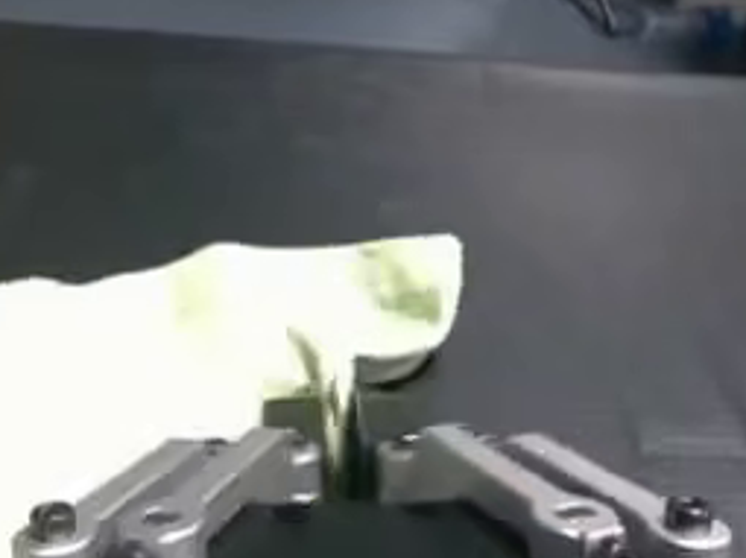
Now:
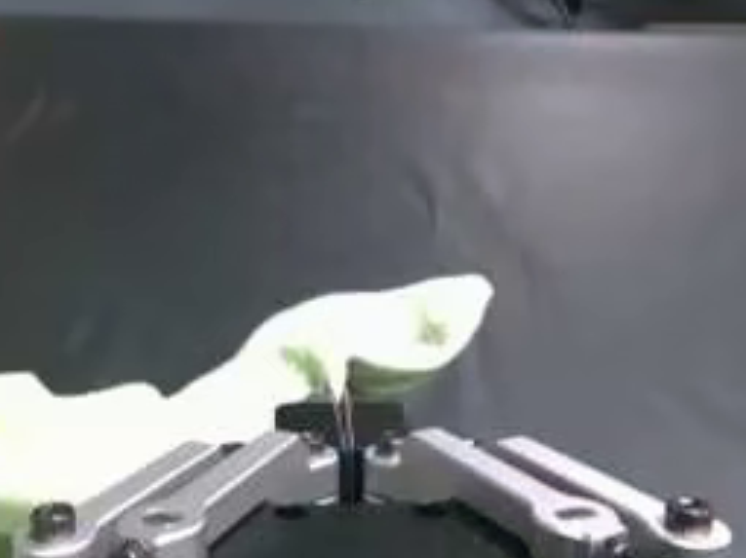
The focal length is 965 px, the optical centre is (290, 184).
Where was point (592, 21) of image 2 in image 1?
out of view
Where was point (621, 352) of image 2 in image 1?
out of view
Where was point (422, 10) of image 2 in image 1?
out of view
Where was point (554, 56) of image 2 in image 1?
out of view
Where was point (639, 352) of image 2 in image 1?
out of view
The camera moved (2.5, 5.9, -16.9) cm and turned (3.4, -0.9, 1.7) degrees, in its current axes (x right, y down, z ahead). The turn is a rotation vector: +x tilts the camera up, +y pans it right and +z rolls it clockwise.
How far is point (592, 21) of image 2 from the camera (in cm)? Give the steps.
Same point in image 1: out of view, so can't triangulate
Estimated depth ≈ 218.5 cm
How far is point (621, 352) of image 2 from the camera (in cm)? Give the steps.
Same point in image 1: out of view, so can't triangulate
Estimated depth ≈ 31.4 cm
